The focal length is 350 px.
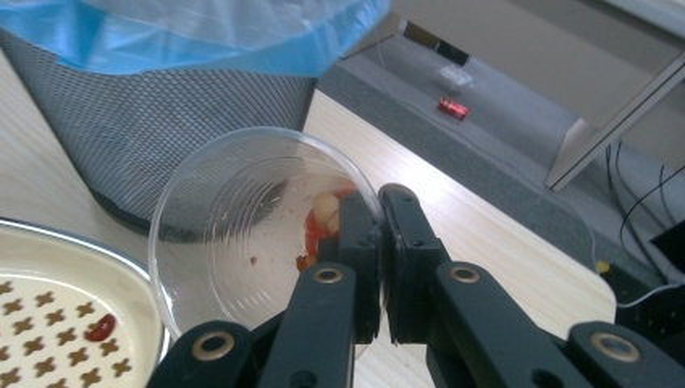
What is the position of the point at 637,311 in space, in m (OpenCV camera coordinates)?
(1.012, 0.396, 1.189)

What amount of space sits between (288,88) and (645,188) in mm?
2164

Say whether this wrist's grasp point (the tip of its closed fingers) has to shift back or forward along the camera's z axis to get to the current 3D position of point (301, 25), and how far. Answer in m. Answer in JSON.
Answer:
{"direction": "forward", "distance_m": 0.034}

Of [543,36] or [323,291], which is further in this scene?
[543,36]

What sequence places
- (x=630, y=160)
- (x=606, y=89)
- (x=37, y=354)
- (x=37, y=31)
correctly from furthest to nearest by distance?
(x=630, y=160) > (x=606, y=89) > (x=37, y=354) > (x=37, y=31)

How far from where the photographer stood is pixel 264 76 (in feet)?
0.670

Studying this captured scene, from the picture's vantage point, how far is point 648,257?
56.04 inches

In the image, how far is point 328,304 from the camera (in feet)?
0.205

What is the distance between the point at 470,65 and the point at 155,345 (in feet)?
7.528

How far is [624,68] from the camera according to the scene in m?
1.174

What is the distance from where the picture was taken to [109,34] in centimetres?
13.8

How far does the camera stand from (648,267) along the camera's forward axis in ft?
4.548

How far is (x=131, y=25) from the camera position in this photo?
0.460ft

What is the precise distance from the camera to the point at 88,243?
15.4 centimetres

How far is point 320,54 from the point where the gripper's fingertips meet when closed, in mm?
88

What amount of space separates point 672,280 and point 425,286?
1835mm

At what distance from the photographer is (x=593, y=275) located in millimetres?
396

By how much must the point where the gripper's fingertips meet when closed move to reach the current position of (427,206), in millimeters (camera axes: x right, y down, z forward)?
(89, 4, 287)

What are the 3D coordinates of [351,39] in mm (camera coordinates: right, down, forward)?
(5, -79, 177)

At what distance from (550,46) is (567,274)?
1.187 meters

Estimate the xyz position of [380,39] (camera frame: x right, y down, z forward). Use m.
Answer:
(0.226, -0.892, 2.003)

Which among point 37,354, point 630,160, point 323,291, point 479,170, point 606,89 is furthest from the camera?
point 630,160

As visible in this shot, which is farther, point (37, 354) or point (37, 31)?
point (37, 354)

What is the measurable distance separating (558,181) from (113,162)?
1687 millimetres

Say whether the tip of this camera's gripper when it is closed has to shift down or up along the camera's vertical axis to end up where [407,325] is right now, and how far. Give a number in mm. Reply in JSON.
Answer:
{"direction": "down", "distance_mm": 22}

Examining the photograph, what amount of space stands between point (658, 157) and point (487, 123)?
0.687 metres
